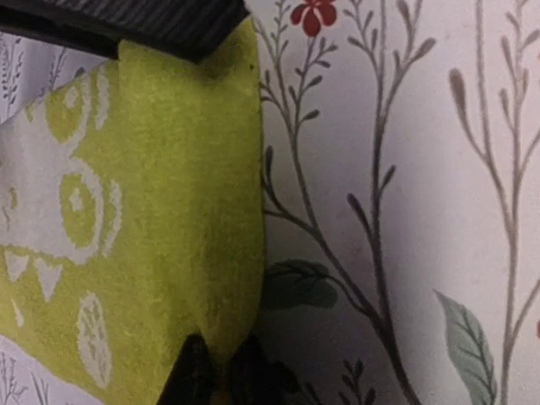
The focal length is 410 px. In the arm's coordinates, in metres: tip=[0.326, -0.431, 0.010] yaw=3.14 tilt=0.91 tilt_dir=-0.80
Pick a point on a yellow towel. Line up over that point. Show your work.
Yellow towel: at (165, 220)
Going straight down, the gripper lands at: (237, 344)
Error right in the picture: about -0.002 m
Error up in the picture: about 0.034 m
Picture right, in the arm's axes = (cos(yaw), sin(yaw)) = (cos(3.14), sin(3.14)) = (-1.000, 0.002)
Picture up, in the arm's axes = (-sin(yaw), cos(yaw)) = (-0.002, -1.000)
Move = error right * picture right + error up * picture up = -0.002 * (-1.000, 0.002) + 0.034 * (-0.002, -1.000) = (0.002, -0.034) m
New position = tip + move = (0.326, -0.431) + (0.002, -0.034) = (0.328, -0.465) m
Length of the move = sqrt(0.002^2 + (-0.034)^2) = 0.034 m
Lined up to begin with (within 0.02 m)? 0.034 >= 0.02, so no
